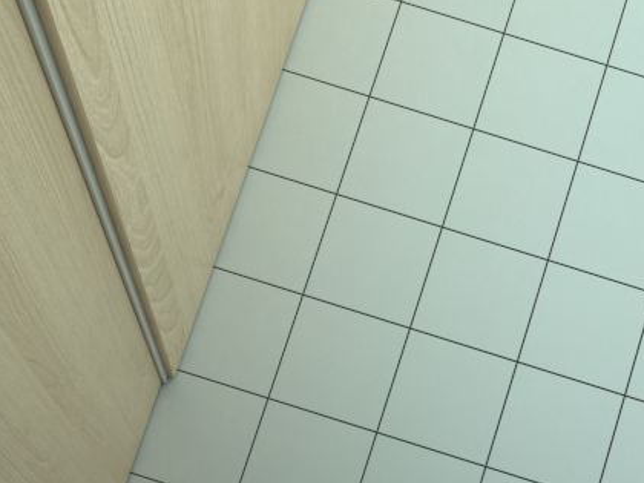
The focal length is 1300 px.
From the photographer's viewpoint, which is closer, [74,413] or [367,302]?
[74,413]

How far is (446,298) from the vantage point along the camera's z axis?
150 inches

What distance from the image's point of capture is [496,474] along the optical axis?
142 inches

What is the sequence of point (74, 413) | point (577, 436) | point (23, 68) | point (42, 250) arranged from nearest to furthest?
point (23, 68), point (42, 250), point (74, 413), point (577, 436)

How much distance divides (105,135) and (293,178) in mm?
1563

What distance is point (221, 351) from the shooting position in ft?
12.3

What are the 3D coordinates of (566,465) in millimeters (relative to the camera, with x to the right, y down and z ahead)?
(692, 625, 3630)

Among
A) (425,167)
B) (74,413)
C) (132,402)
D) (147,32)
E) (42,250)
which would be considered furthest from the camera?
(425,167)

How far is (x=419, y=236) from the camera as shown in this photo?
388cm

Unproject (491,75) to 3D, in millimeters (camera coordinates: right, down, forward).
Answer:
(507, -475, 4074)

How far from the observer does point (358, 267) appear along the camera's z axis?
12.6ft

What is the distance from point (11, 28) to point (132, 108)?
24.2 inches

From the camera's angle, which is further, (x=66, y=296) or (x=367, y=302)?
(x=367, y=302)

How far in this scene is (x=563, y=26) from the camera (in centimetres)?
414

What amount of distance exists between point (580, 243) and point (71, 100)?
204 centimetres

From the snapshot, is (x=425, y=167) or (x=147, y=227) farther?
(x=425, y=167)

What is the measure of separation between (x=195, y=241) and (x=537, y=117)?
1.18 m

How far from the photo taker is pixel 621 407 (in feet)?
12.1

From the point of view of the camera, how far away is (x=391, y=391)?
3702 millimetres

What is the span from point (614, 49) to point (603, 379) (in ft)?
3.37

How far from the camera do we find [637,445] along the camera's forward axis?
144 inches

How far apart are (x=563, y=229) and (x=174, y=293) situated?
1.22 metres

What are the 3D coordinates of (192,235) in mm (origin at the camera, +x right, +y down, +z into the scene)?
(-329, -8, 3402)
